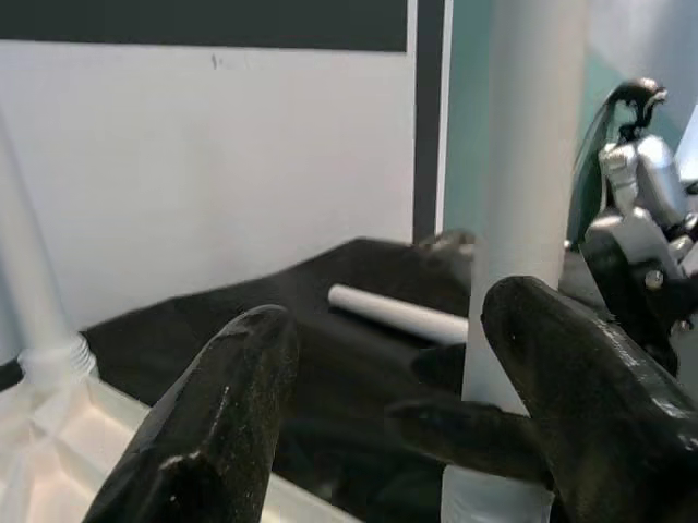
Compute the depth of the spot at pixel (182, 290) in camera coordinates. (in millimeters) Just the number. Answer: 600
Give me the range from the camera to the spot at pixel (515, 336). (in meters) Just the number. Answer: 0.09
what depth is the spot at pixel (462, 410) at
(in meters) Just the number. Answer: 0.14
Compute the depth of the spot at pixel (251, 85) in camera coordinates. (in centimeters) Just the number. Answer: 60
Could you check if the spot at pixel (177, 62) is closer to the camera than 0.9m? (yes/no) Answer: yes
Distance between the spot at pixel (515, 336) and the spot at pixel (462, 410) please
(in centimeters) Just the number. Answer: 6
